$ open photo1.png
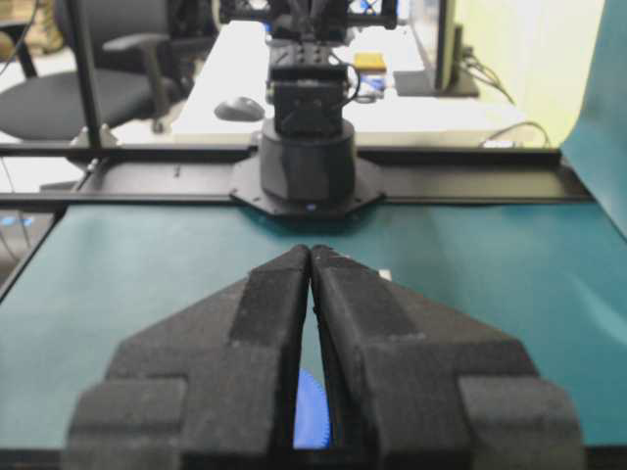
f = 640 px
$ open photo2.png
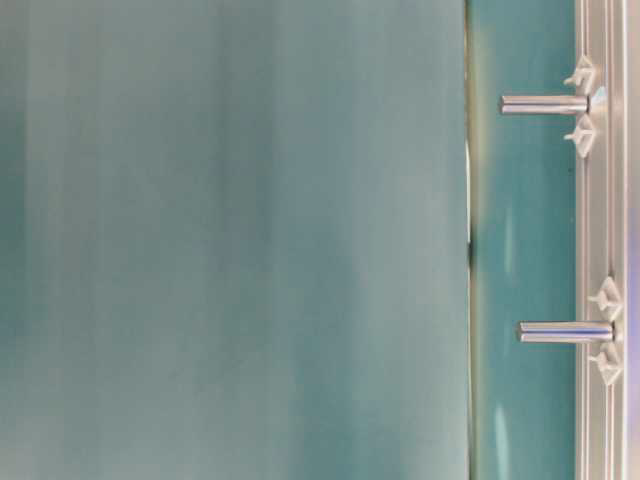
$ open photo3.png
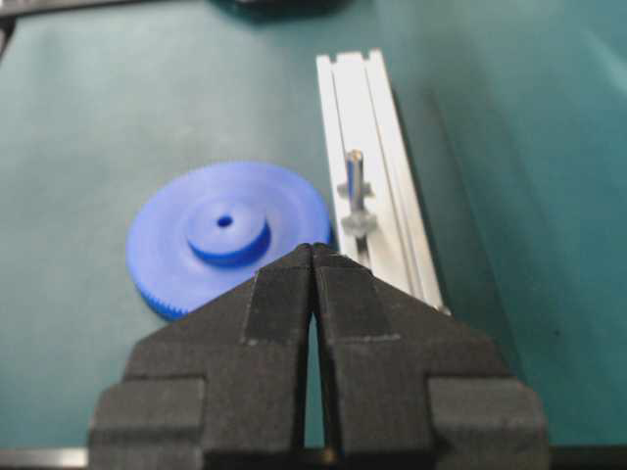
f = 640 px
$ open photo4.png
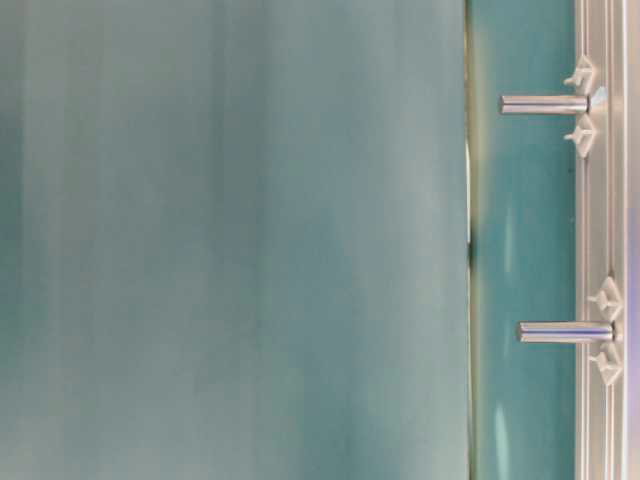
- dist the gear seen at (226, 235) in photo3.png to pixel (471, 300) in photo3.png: 6.5 in
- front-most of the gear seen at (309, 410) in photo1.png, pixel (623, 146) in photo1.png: The gear seen at (309, 410) in photo1.png
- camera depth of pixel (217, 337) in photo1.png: 3.8 in
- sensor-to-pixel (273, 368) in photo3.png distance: 3.6 in
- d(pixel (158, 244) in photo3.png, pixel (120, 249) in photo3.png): 1.5 in
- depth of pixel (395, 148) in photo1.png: 35.9 in
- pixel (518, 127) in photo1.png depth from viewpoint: 43.8 in
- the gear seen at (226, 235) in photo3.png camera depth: 16.7 in
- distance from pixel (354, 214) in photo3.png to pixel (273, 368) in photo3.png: 13.1 in
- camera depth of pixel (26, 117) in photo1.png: 71.4 in
